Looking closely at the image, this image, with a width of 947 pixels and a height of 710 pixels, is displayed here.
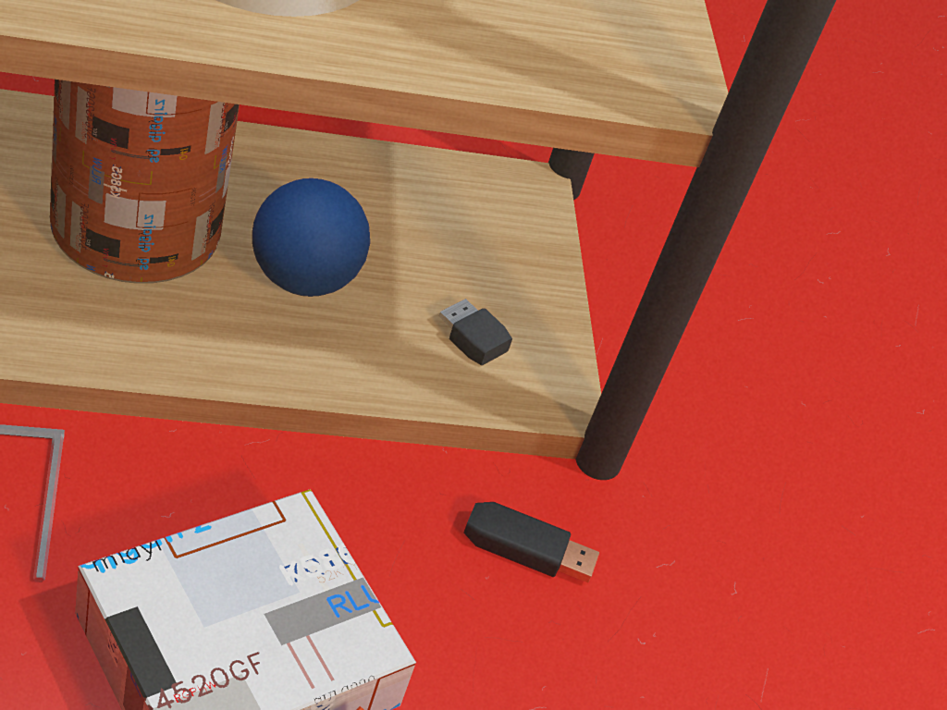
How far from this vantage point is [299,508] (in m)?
0.535

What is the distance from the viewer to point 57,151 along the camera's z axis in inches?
22.73

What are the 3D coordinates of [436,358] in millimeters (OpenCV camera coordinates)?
(-15, 1, 617)

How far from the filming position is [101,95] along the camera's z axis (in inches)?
21.31

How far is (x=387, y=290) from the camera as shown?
2.087 feet

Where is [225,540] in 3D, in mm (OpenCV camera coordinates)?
(-81, 61, 519)

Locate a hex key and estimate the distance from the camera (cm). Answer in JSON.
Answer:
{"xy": [49, 488], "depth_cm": 54.9}

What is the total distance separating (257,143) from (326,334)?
0.366 ft

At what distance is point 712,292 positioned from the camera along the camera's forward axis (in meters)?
0.699

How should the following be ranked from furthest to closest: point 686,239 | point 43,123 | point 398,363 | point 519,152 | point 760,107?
point 519,152
point 43,123
point 398,363
point 686,239
point 760,107

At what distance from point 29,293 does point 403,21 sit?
0.621 feet

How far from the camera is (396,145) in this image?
0.698 metres

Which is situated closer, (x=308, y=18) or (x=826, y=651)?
(x=308, y=18)

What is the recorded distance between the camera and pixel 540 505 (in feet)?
1.956

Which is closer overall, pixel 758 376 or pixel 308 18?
pixel 308 18

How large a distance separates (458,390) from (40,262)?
16.7 centimetres

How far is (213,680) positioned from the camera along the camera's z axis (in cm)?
48.4

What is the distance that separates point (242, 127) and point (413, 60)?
0.210m

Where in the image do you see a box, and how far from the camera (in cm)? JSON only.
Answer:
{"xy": [243, 618], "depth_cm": 50.1}
